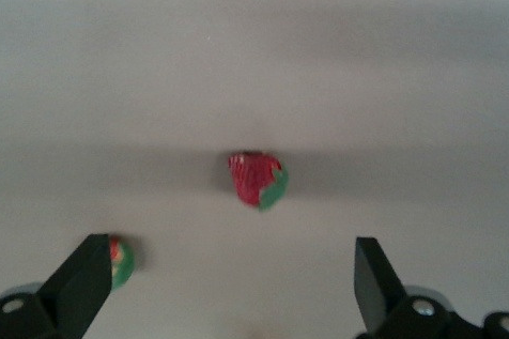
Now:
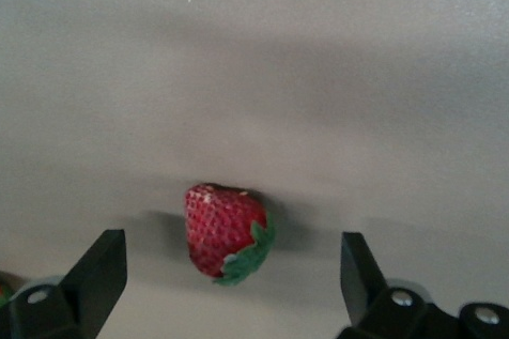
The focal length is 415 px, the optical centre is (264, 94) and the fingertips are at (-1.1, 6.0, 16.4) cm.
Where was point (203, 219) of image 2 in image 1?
[242, 173]
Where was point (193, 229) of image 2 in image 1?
[236, 179]
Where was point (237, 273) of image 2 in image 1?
[269, 201]
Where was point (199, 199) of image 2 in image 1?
[236, 161]
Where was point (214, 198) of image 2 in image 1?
[247, 160]
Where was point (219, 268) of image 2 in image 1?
[257, 200]
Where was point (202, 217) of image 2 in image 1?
[241, 171]
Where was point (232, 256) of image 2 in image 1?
[264, 191]
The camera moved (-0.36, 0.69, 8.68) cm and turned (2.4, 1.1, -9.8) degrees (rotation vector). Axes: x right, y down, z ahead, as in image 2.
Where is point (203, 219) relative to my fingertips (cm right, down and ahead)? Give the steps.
Match in image 1: (242, 173)
Lens distortion: small
Without the rotation = (242, 173) rotated by (-2.4, -1.1, 9.8) degrees = (219, 186)
Parallax in y = 186 − 219 = -33 px
Pixels from centre = 186 − 94 = 92 px
Depth = (focal length × move down − pixels from centre × move ahead) ÷ parallax = (415 × 0.69 − 92 × 8.68) ÷ (-33) = (286.35 − 798.56) ÷ (-33) = -512.21 ÷ (-33) = 15.5 cm
Right of the camera = (x − centre x) × depth ÷ focal length = (203 − 264) × 15.5 ÷ 415 = -2.3 cm
Down from the camera = (y − centre y) × depth ÷ focal length = (219 − 94) × 15.5 ÷ 415 = 4.7 cm
Offset = (right, down, depth) − fingertips = (-2.3, 4.7, 15.5) − (-1.1, 6.0, 16.4) = (-1.2, -1.3, -0.9) cm
Would closing now pinch that exact spot? maybe
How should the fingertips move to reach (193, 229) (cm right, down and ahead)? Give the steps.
Match in image 1: (236, 179)
Lens distortion: small
Without the rotation = (236, 179) rotated by (-2.4, -1.1, 9.8) degrees = (212, 191)
Parallax in y = 191 − 229 = -38 px
Pixels from centre = 191 − 94 = 97 px
Depth = (focal length × move down − pixels from centre × move ahead) ÷ parallax = (415 × 0.69 − 97 × 8.68) ÷ (-38) = (286.35 − 841.96) ÷ (-38) = -555.61 ÷ (-38) = 14.6 cm
Right of the camera = (x − centre x) × depth ÷ focal length = (193 − 264) × 14.6 ÷ 415 = -2.5 cm
Down from the camera = (y − centre y) × depth ÷ focal length = (229 − 94) × 14.6 ÷ 415 = 4.7 cm
Offset = (right, down, depth) − fingertips = (-2.5, 4.7, 14.6) − (-1.1, 6.0, 16.4) = (-1.4, -1.3, -1.8) cm
Would closing now pinch that exact spot? maybe
